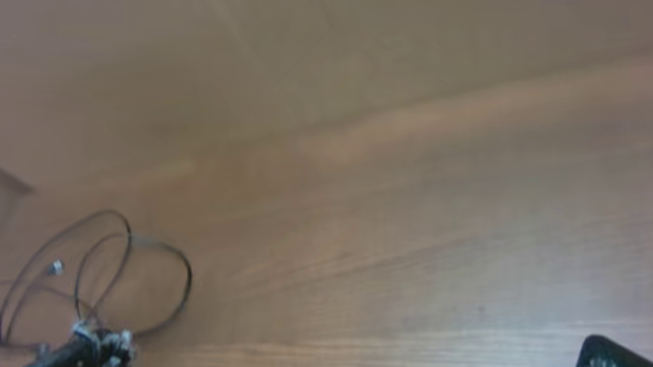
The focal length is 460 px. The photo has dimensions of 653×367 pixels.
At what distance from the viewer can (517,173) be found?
1.975 ft

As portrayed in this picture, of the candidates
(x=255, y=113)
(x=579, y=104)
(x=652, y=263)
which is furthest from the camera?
(x=255, y=113)

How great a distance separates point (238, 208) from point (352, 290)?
0.270 meters

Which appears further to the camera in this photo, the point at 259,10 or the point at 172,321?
the point at 172,321

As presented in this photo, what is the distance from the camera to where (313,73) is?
0.718 metres

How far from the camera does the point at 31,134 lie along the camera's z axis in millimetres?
914

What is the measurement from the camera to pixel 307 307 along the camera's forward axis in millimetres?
627

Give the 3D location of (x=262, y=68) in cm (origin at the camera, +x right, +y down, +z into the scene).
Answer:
(-9.8, -17.9, 72.0)

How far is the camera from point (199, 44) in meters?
0.692

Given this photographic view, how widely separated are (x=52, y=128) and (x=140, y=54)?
11.89 inches

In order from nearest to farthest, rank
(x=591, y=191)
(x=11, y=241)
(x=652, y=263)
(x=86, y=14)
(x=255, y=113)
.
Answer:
1. (x=652, y=263)
2. (x=591, y=191)
3. (x=86, y=14)
4. (x=255, y=113)
5. (x=11, y=241)

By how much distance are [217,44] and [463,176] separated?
409mm

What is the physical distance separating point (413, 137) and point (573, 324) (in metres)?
0.352

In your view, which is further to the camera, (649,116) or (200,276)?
(200,276)

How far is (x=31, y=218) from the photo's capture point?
1.031 meters

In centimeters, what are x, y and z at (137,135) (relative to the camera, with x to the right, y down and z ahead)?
(-35.6, -9.0, 88.9)

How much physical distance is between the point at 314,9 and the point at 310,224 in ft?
1.015

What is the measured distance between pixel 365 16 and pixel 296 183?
0.937 feet

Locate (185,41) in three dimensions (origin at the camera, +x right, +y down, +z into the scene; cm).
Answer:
(-20.7, -21.0, 69.0)

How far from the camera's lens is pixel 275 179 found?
0.786m

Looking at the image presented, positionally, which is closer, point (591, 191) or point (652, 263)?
point (652, 263)

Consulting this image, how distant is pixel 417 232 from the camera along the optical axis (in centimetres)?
61.8

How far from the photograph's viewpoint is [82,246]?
0.904m
